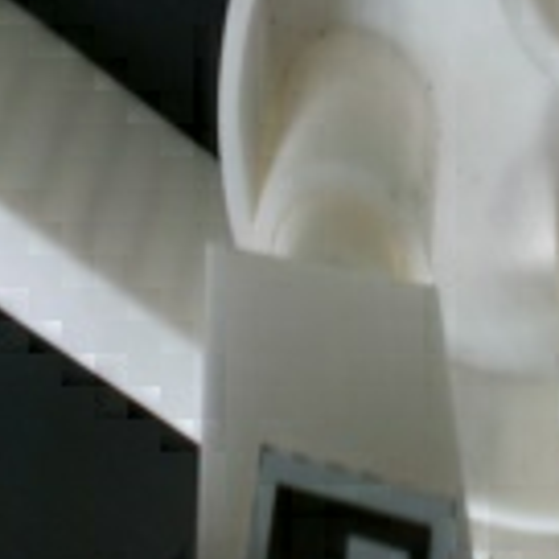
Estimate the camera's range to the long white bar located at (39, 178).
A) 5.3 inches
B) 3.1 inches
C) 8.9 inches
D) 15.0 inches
A)
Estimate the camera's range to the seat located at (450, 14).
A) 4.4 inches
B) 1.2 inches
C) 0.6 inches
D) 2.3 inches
A)
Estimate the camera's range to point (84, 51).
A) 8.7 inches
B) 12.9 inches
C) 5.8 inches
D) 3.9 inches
C)
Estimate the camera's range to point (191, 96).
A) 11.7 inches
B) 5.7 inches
B)
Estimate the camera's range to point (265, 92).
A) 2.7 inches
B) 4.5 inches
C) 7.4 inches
B)
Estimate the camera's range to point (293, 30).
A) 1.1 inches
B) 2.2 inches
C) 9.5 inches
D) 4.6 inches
D)
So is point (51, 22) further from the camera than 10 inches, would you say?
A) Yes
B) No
B)
